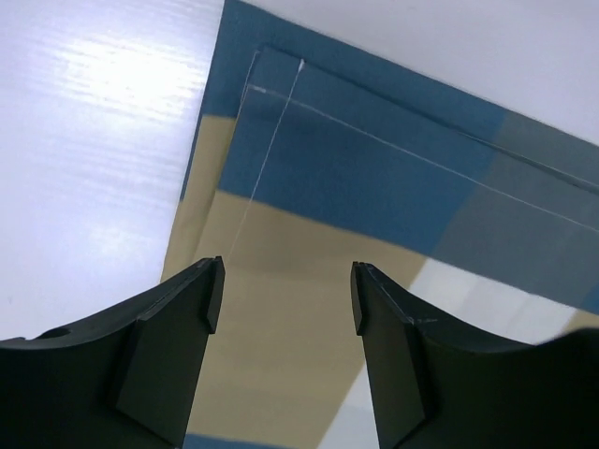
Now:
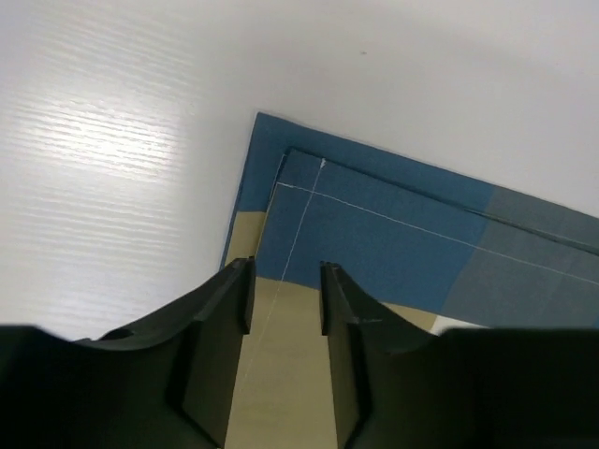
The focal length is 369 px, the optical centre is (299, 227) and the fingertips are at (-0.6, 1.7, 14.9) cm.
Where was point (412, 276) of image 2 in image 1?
[400, 210]
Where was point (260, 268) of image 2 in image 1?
[226, 184]
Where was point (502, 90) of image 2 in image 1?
out of view
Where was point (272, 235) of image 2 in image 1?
[242, 146]
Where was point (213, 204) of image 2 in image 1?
[177, 104]
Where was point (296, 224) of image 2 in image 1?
[268, 137]
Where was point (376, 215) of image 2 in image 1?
[363, 134]
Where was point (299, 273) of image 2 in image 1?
[271, 192]
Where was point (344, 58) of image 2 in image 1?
out of view
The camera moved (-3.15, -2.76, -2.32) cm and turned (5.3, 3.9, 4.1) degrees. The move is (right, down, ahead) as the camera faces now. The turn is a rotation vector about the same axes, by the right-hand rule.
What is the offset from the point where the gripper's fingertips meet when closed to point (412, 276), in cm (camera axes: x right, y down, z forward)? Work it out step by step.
In image 1: (400, 210)
Lens distortion: small
Corrected for the turn = (400, 210) rotated by (-5.3, -3.9, -4.1) degrees = (373, 238)
Shift in x = 373 - 412 = -39 px
Pixels from centre = 373 - 299 = 74 px
Depth = (focal length · move right - pixels from centre · move ahead) / shift = (369 · (-3.15) - 74 · (-2.32)) / (-39) = (-1162.35 - (-171.68)) / (-39) = -990.67 / (-39) = 25.4 cm
Right of the camera = (x - centre x) · depth / focal length = (412 - 299) · 25.4 / 369 = 7.8 cm
Down from the camera = (y - centre y) · depth / focal length = (276 - 227) · 25.4 / 369 = 3.4 cm
From the fingertips = (right, down, depth) - fingertips = (7.8, 3.4, 25.4) - (-0.6, 1.7, 14.9) = (8.4, 1.7, 10.5) cm
Would closing now pinch that exact spot? no
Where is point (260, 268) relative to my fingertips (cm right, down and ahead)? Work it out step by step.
In image 1: (226, 184)
Lens distortion: small
Corrected for the turn = (226, 184) rotated by (-5.3, -3.9, -4.1) degrees = (198, 224)
Shift in x = 198 - 260 = -62 px
Pixels from centre = 198 - 299 = -101 px
Depth = (focal length · move right - pixels from centre · move ahead) / shift = (369 · (-3.15) - (-101) · (-2.32)) / (-62) = (-1162.35 - 234.32) / (-62) = -1396.67 / (-62) = 22.5 cm
Right of the camera = (x - centre x) · depth / focal length = (260 - 299) · 22.5 / 369 = -2.4 cm
Down from the camera = (y - centre y) · depth / focal length = (268 - 227) · 22.5 / 369 = 2.5 cm
From the fingertips = (right, down, depth) - fingertips = (-2.4, 2.5, 22.5) - (-0.6, 1.7, 14.9) = (-1.8, 0.8, 7.6) cm
Would closing now pinch that exact spot? no
